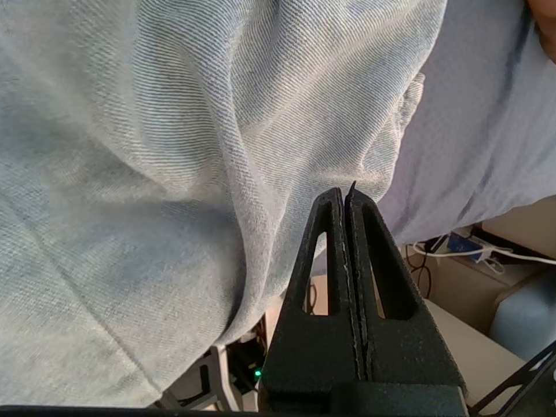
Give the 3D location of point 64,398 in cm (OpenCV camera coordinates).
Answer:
(-7.3, 6.6, 13.4)

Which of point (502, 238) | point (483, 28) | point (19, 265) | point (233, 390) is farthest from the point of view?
point (502, 238)

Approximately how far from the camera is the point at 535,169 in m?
0.40

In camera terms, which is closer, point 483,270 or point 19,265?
point 19,265

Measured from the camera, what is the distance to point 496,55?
26.8 cm

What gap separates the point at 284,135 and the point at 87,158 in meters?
0.08

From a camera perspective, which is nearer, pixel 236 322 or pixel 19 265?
pixel 19 265

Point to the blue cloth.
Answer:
(141, 174)

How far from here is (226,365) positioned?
678 millimetres

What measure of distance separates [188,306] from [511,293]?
4.150ft

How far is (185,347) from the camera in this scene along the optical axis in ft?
0.54

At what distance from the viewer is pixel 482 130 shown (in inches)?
11.80

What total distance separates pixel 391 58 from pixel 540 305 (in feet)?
4.06

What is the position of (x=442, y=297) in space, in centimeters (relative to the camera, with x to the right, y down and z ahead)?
(59.2, 32.2, 129.8)

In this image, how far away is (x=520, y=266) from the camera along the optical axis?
120.3cm

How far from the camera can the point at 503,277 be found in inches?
46.50

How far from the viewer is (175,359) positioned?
0.533ft

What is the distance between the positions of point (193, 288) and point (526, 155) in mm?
375
